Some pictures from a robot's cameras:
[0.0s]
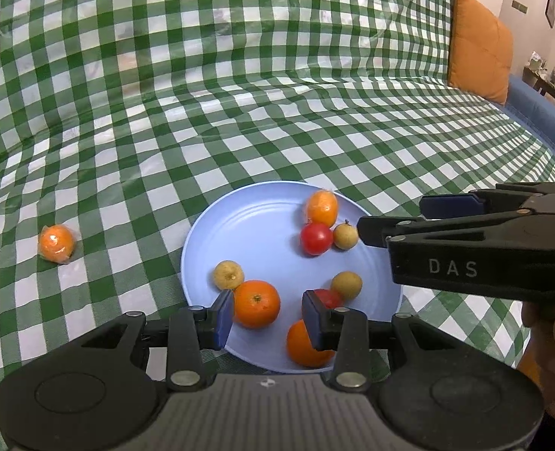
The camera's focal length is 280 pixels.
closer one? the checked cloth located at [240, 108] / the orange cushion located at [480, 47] That would be the checked cloth.
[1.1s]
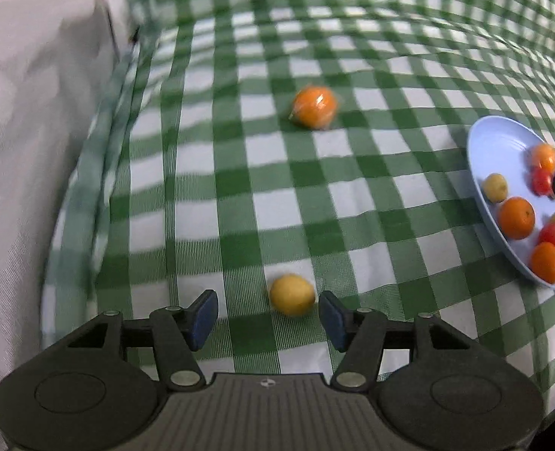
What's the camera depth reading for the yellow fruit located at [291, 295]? Close to 16.7 cm.
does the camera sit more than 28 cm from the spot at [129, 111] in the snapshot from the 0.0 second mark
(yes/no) yes
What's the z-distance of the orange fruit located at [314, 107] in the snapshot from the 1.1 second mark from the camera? The orange fruit located at [314, 107] in the snapshot from the 1.1 second mark sits about 23.1 cm away.
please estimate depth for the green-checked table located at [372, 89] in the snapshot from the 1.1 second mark It's about 27.7 cm away.
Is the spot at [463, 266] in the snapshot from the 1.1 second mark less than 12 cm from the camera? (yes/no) no
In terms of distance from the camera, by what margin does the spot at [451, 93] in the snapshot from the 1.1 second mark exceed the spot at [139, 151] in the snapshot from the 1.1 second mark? By about 3.8 cm.
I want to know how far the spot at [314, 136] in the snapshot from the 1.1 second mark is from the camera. About 24.8 cm.
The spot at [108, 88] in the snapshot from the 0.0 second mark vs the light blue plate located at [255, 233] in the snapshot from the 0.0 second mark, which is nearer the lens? I'd say the light blue plate located at [255, 233] in the snapshot from the 0.0 second mark.
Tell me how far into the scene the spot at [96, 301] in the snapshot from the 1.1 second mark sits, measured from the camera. The spot at [96, 301] in the snapshot from the 1.1 second mark sits about 17.6 cm away.
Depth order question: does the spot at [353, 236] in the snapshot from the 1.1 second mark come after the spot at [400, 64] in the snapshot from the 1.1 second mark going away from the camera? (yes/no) no
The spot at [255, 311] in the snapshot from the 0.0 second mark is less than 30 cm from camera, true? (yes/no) yes
